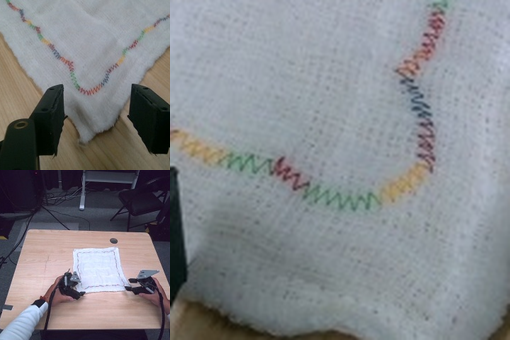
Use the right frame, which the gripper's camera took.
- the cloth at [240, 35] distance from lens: 0.135 metres
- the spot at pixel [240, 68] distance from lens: 0.130 metres
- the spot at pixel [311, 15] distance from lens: 0.138 metres
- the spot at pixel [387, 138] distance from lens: 0.123 metres
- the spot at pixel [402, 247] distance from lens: 0.111 metres
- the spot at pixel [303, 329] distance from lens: 0.103 metres
